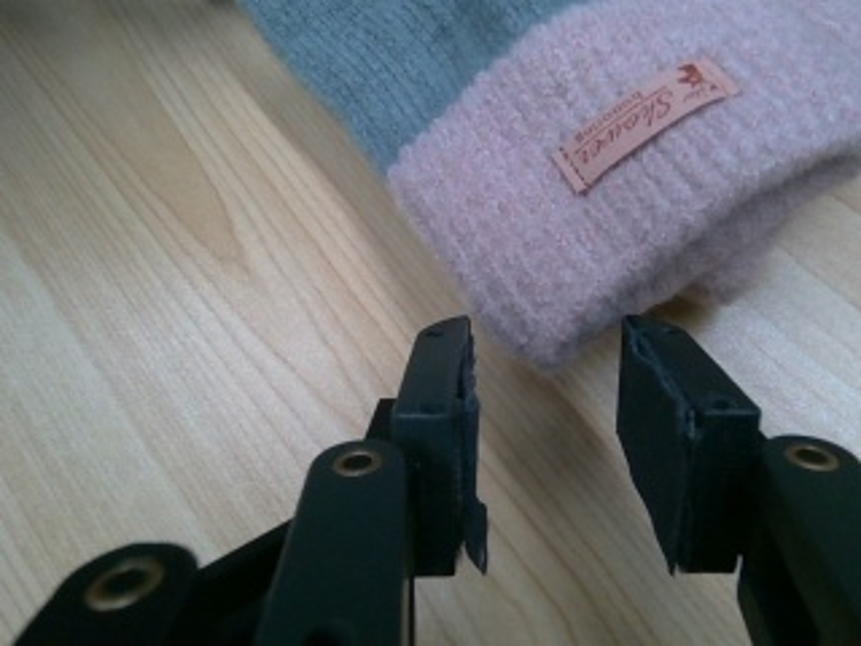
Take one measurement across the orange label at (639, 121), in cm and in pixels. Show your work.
Actual span ≈ 3.1 cm
Edge pixels: (563, 171), (719, 70)
Apparent span = √((719 - 563)² + (171 - 70)²) = 186 px
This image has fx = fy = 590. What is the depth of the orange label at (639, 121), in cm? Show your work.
Distance from the camera = focal length × actual span / apparent span = 590 × 3.1 / 186 = 9.8 cm
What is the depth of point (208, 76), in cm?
15.1
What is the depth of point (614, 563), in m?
0.112
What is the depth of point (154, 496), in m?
0.120
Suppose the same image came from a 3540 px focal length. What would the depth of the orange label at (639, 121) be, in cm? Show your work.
Distance from the camera = focal length × actual span / apparent span = 3540 × 3.1 / 186 = 59.0 cm
